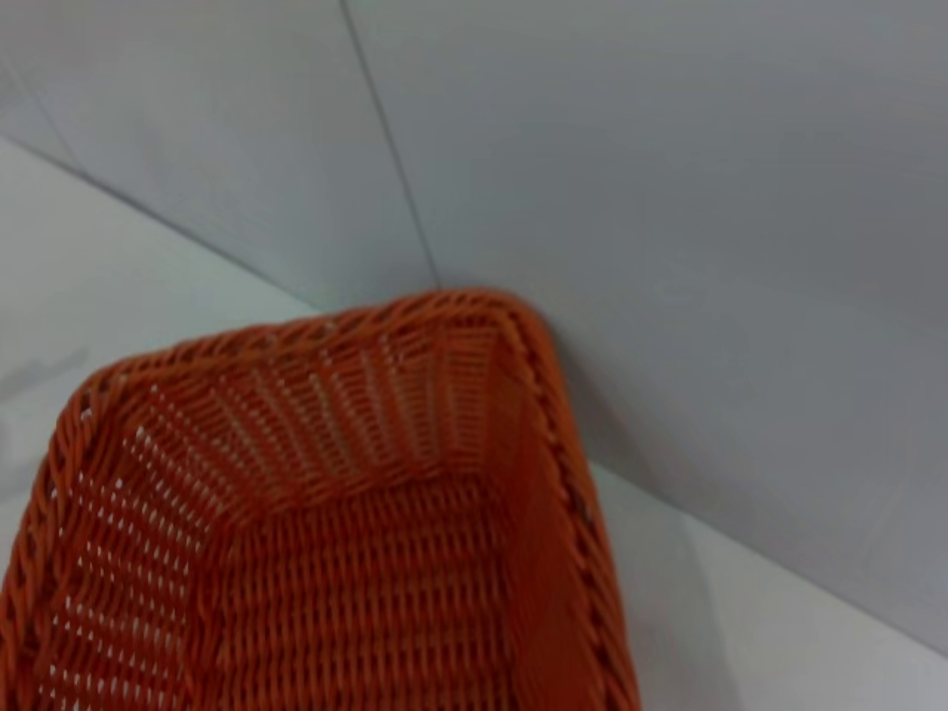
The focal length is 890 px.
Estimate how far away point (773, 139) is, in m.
0.225
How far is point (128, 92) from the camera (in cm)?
51.5
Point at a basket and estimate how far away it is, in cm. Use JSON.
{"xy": [336, 511], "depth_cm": 45.6}
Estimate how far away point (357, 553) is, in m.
0.438
